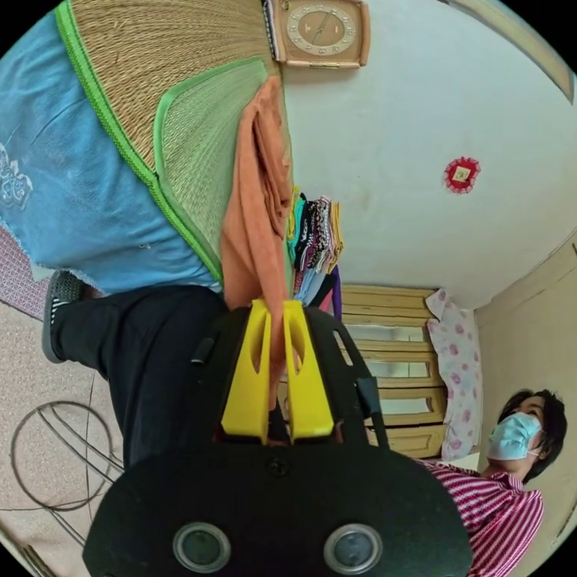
[request] For the log: distance between the spot at <408, 323> and the spot at <326, 141> in feet? Tell me briefly.
[reply] About 7.2 ft.
[request] How far into the scene is the spot at <408, 323>, counting from the camera in feet? Tell me briefly.
[reply] The camera is 7.7 ft from the spot at <408, 323>.
[request] Is the spot at <319, 162> less than 8 ft out from the lens? Return a boolean.
[reply] True
[request] Which is further into the scene, the spot at <420, 230> or the spot at <431, 284>? Tell me briefly.
[reply] It's the spot at <431, 284>.
